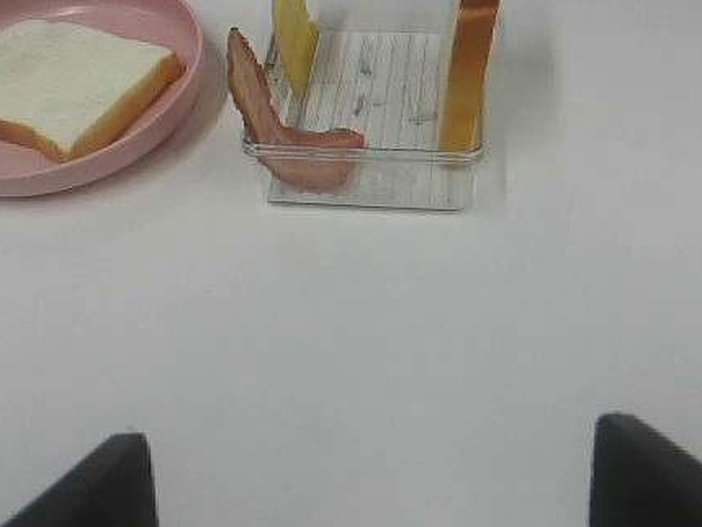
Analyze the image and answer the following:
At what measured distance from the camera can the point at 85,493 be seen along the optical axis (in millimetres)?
97

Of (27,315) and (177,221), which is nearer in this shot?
(27,315)

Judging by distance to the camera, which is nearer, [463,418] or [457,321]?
[463,418]

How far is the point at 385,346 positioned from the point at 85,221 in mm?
196

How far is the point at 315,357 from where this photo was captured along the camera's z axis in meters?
0.41

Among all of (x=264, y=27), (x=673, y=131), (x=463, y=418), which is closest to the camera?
(x=463, y=418)

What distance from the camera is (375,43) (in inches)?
22.68

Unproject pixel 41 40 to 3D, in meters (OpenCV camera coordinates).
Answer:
(-0.206, -0.149, 0.553)

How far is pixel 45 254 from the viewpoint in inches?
18.36

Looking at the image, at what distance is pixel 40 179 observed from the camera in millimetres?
469

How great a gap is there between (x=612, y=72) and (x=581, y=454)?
28.1 centimetres

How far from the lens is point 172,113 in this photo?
498 millimetres

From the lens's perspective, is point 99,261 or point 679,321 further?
point 99,261

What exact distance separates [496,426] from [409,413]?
0.04 metres

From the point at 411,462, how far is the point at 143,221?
8.50 inches

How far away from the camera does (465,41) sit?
425 mm

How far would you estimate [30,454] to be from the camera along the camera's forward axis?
38.7cm

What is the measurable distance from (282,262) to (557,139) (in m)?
0.19

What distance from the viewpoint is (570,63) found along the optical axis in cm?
55.1

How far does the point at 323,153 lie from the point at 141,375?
0.499 feet

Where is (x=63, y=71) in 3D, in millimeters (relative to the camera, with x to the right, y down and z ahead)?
(-184, -123, 529)

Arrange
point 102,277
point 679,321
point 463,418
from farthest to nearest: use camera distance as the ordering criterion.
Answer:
point 102,277
point 679,321
point 463,418

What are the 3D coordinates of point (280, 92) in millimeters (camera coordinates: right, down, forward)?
(-44, -108, 516)
